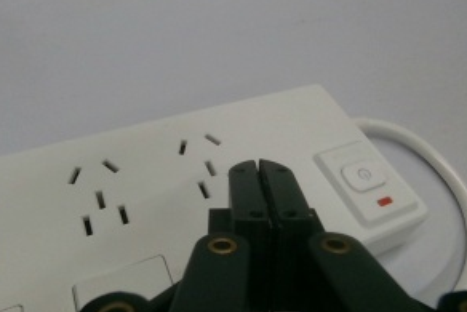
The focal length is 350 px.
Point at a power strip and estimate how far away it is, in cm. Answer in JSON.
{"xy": [45, 228], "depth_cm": 11.9}
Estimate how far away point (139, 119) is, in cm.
18.7
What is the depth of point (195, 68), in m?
0.218
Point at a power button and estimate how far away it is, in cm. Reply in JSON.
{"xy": [363, 173], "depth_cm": 14.3}
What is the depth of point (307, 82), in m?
0.218
